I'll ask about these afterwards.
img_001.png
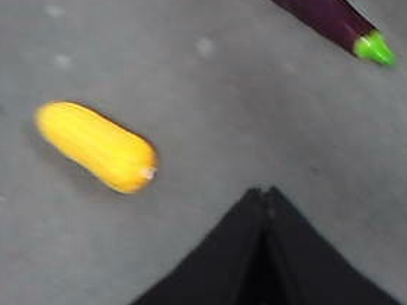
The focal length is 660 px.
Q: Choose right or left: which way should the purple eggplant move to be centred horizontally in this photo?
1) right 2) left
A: 2)
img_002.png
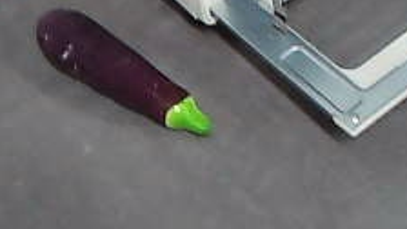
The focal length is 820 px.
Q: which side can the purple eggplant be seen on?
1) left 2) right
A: 1)
